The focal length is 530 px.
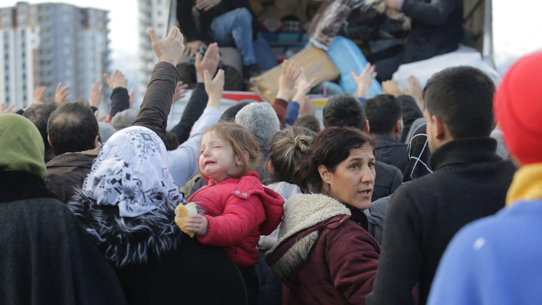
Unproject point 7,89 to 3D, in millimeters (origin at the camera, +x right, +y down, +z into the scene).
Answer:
(-27828, -6670, 56375)

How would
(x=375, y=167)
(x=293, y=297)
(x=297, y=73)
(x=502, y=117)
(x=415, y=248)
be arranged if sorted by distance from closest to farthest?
1. (x=502, y=117)
2. (x=415, y=248)
3. (x=293, y=297)
4. (x=375, y=167)
5. (x=297, y=73)

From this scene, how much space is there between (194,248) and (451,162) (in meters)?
0.83

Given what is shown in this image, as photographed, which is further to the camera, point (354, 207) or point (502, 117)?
point (354, 207)

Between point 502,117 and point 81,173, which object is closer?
point 502,117

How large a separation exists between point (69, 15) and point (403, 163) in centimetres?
6352

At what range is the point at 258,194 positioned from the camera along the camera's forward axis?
6.13ft

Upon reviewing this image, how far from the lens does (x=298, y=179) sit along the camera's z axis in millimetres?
2117

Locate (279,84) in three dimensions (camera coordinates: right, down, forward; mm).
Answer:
(65, -497, 3869)

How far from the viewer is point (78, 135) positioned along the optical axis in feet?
7.12

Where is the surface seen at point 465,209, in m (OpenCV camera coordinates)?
(0.47, 0.14, 1.29)

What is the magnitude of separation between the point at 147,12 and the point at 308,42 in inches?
1292

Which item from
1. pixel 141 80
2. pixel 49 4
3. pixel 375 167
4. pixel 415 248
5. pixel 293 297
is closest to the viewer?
pixel 415 248

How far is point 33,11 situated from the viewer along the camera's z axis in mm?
59750

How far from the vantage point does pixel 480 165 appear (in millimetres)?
1324

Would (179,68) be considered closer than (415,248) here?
No

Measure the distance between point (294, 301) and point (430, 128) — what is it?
2.70 ft

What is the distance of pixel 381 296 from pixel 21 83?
63.6 m

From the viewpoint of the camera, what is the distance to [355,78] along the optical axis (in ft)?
15.1

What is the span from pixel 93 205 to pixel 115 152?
0.60 feet

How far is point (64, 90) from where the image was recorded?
14.5 feet

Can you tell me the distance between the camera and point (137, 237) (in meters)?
1.61

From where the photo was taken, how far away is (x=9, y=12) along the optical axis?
61.8m
